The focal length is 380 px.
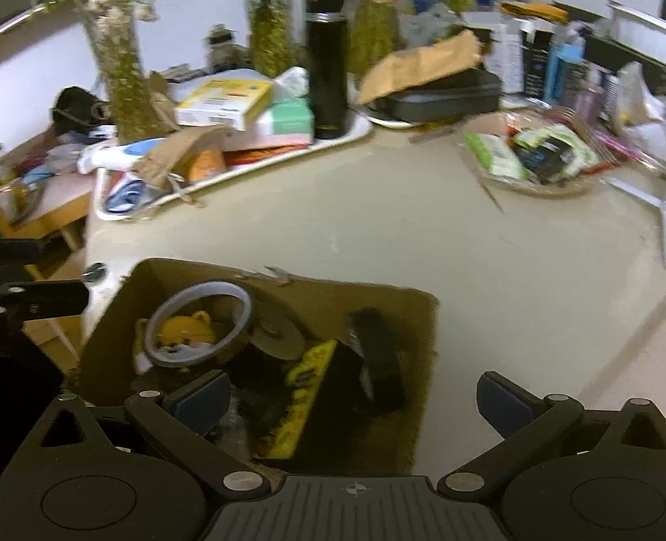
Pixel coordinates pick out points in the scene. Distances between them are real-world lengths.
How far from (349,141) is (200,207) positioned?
0.806 ft

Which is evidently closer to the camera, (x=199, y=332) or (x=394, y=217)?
(x=199, y=332)

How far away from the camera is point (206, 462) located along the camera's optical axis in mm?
61

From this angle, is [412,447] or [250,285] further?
[250,285]

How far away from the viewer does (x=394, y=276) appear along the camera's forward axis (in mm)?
359

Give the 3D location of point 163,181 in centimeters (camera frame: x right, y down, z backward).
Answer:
(-20.7, -10.9, -42.1)

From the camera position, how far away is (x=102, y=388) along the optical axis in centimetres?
23.1

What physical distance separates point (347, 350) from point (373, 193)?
0.884 feet

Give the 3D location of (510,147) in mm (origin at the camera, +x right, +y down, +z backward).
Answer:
(268, -190, -511)

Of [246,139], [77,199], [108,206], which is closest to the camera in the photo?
[108,206]

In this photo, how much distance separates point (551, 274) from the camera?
34.7cm

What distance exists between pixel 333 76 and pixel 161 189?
11.08 inches

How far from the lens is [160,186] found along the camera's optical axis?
0.420 meters

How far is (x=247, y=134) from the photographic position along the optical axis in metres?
0.497

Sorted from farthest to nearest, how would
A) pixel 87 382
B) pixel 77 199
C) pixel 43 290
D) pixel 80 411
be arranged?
pixel 77 199
pixel 87 382
pixel 43 290
pixel 80 411

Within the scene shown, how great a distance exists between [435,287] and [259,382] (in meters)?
0.190

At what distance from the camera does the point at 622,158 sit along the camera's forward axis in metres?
0.499

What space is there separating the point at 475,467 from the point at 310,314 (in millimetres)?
226

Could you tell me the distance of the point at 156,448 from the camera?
67 mm

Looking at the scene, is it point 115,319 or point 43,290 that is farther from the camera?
point 115,319

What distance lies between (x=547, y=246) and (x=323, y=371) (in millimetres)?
303

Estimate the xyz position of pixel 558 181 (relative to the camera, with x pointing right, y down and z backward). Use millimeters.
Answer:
(302, -124, -436)

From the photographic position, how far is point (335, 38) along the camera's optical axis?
45.0cm
